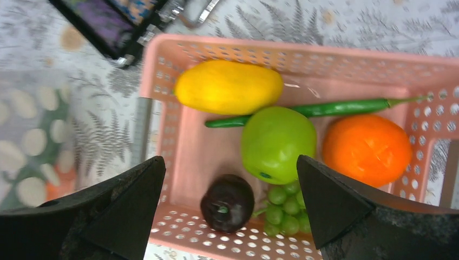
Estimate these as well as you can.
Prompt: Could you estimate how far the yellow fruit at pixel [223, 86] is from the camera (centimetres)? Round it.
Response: ~24 centimetres

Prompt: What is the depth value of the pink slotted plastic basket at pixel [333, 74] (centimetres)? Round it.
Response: ~26 centimetres

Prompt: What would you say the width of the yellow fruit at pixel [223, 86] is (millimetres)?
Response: ~57 millimetres

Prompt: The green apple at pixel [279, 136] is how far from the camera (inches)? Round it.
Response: ~9 inches

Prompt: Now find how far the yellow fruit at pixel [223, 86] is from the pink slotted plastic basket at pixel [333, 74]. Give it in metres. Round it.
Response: ~0.12 metres

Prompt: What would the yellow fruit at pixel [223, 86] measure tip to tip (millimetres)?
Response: ~113 millimetres

